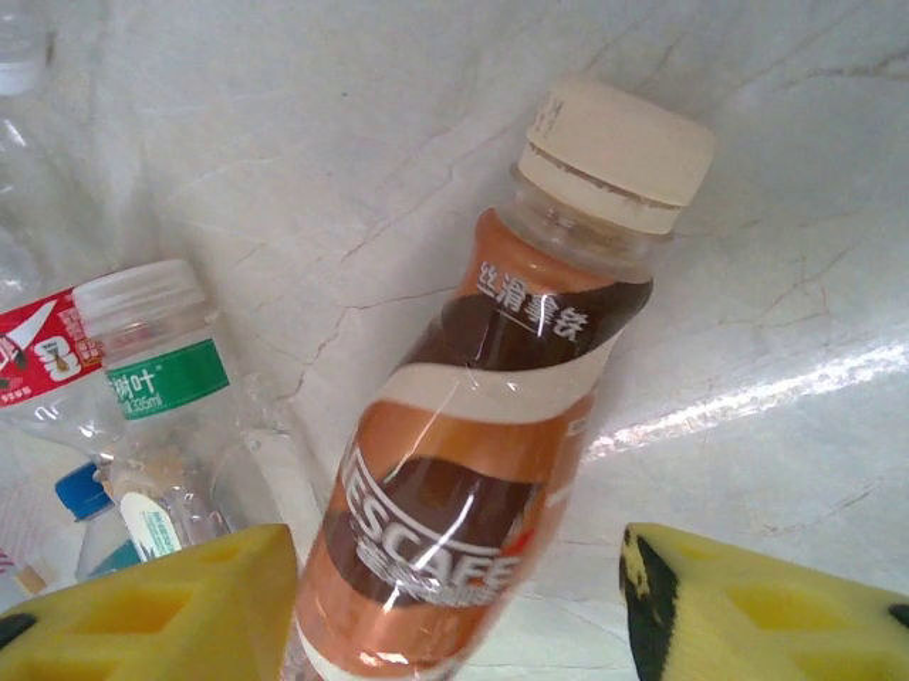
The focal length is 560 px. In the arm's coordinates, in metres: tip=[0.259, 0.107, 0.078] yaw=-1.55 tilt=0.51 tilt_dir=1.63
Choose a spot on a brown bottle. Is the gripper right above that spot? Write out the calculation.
Brown bottle: at (467, 427)
Going straight down, the gripper lands at: (496, 495)
Error right in the picture ≈ -0.007 m
Error up in the picture ≈ 0.011 m
Picture right, in the arm's axes = (cos(yaw), sin(yaw)) = (cos(-1.55), sin(-1.55)) = (0.021, -1.000)
Picture up, in the arm's axes = (-sin(yaw), cos(yaw)) = (1.000, 0.021)
Move = error right * picture right + error up * picture up = -0.007 * (0.021, -1.000) + 0.011 * (1.000, 0.021) = (0.011, 0.007) m
Target = tip + move = (0.259, 0.107) + (0.011, 0.007) = (0.270, 0.114) m
Distance to move = sqrt(0.011^2 + 0.007^2) = 0.013 m
Lined up (within 0.02 m)? 0.013 < 0.02, so yes
